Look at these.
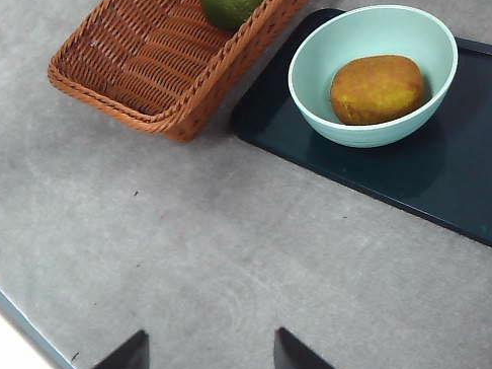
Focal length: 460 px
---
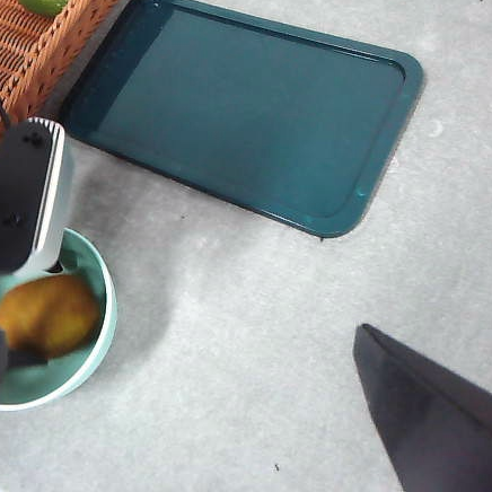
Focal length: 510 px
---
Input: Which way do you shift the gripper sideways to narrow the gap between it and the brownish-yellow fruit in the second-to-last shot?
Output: right
